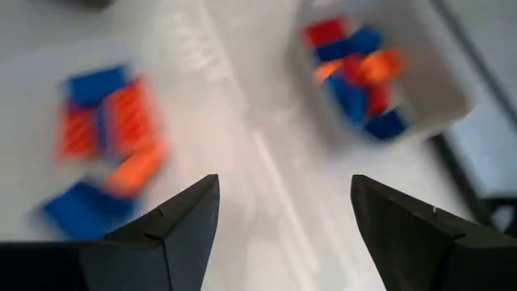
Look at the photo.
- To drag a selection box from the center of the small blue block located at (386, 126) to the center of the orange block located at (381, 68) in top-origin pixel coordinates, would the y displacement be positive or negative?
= negative
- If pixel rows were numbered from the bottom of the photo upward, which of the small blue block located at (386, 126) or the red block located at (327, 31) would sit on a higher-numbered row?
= the red block
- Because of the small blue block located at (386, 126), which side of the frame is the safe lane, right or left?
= left
